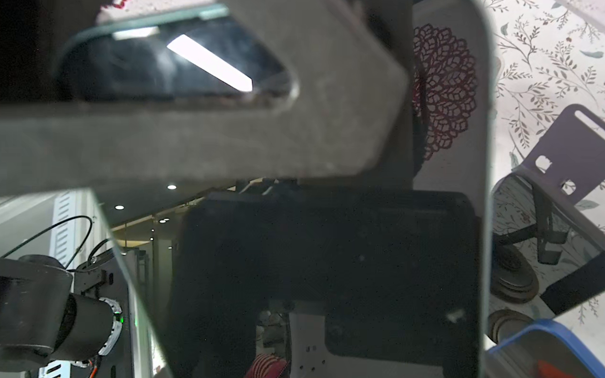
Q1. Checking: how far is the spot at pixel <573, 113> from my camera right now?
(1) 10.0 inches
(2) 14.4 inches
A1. 1

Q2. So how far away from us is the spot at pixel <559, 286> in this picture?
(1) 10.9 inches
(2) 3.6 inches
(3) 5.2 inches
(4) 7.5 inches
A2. 4

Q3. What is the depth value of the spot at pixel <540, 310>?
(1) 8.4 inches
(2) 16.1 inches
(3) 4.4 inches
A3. 1

